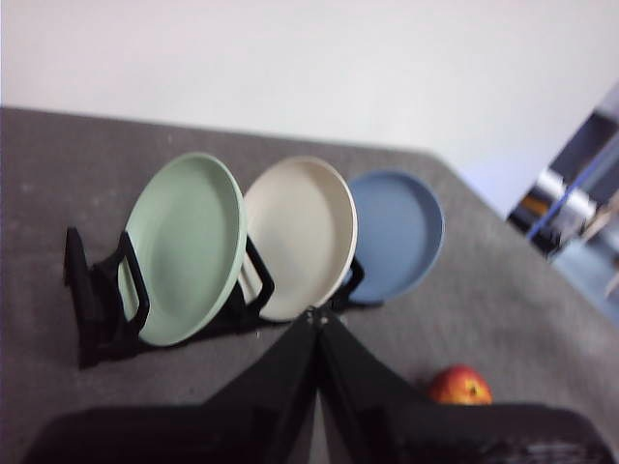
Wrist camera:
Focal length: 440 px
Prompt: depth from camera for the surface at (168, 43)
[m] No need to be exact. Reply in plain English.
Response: Seen from the camera, the surface at (168, 43) lies at a depth of 0.69 m.

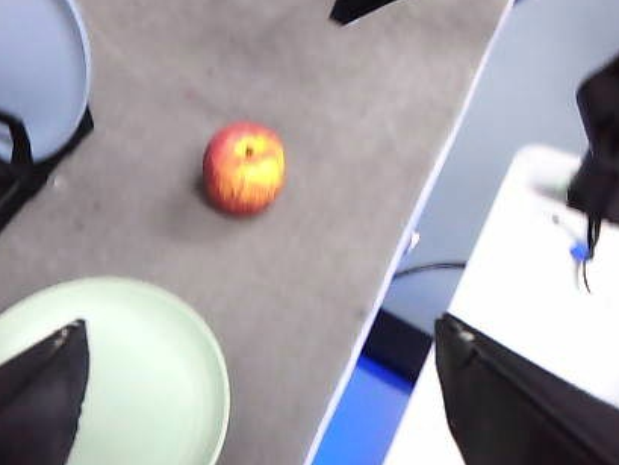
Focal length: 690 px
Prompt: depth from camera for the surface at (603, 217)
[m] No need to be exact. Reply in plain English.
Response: Seen from the camera, the surface at (603, 217) lies at a depth of 0.60 m.

